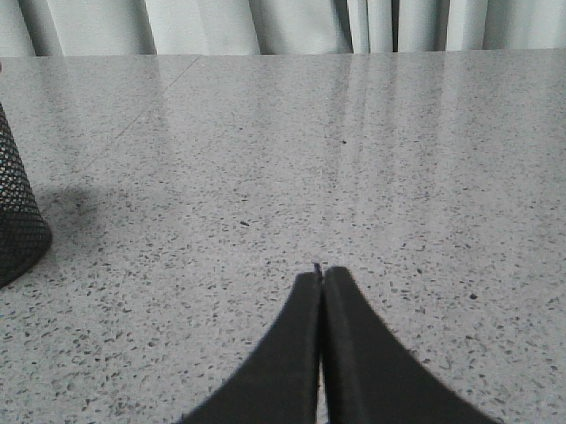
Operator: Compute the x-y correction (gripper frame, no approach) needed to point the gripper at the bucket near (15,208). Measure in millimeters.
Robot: Left: 149 mm, down: 29 mm.
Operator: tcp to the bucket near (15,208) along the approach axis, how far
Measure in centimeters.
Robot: 12.3 cm.
